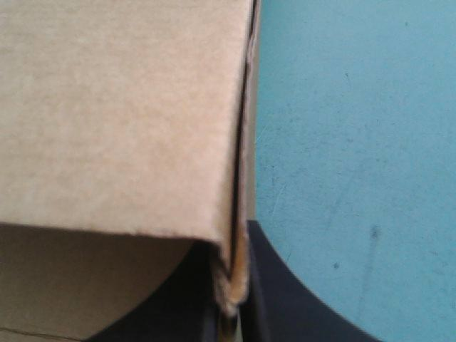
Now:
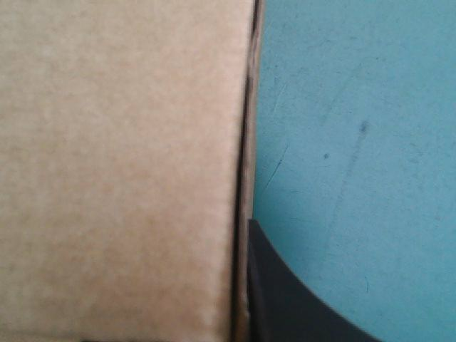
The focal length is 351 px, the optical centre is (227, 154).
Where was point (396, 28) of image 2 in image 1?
[393, 131]
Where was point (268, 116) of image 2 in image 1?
[267, 219]
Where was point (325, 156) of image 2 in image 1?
[335, 266]
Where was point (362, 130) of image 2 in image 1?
[373, 236]
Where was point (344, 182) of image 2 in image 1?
[361, 299]
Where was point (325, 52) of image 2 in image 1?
[323, 153]
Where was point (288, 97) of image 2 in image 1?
[288, 199]
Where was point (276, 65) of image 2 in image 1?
[273, 166]
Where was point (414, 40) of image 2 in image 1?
[413, 143]
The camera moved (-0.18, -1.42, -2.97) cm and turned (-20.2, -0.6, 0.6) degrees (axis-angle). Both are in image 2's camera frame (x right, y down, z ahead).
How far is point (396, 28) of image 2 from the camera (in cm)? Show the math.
Same point in image 1: (393, 131)
Lens distortion: small
With the camera's turn undone = (393, 131) rotated by (20.2, 0.6, -0.6) degrees = (412, -4)
Disparity in y = -4 - 28 = -32 px
Pixels from centre = -4 - 154 = -158 px
Depth = (focal length * move down - pixels from centre * move ahead) / disparity = (351 * (-1.42) - (-158) * (-2.97)) / (-32) = (-498.42 - 469.26) / (-32) = -967.68 / (-32) = 30.2 cm
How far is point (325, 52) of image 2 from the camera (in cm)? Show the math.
Same point in image 1: (323, 153)
Lens distortion: small
With the camera's turn undone = (323, 153) rotated by (20.2, 0.6, -0.6) degrees = (333, 22)
Disparity in y = 22 - 52 = -30 px
Pixels from centre = 22 - 154 = -132 px
Depth = (focal length * move down - pixels from centre * move ahead) / disparity = (351 * (-1.42) - (-132) * (-2.97)) / (-30) = (-498.42 - 392.04) / (-30) = -890.46 / (-30) = 29.7 cm
